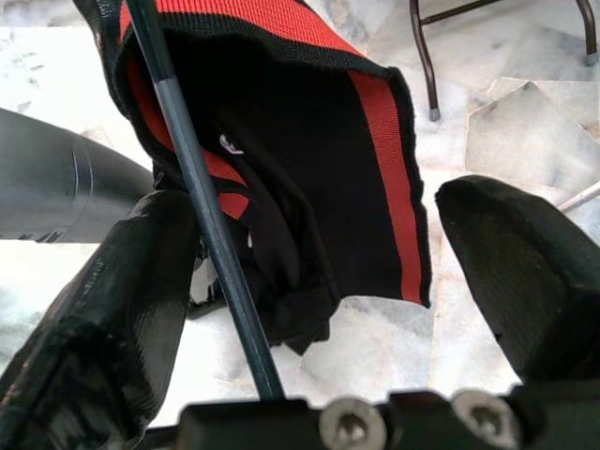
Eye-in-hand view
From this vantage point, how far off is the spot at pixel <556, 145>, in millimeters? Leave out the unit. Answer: 766
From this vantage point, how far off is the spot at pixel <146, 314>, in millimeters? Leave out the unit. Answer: 61
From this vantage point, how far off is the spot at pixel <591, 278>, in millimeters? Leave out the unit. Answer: 57
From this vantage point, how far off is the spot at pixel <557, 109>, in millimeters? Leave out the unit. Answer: 798
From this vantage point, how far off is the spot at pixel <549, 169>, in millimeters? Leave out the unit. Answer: 748
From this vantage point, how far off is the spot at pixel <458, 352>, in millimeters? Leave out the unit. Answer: 662
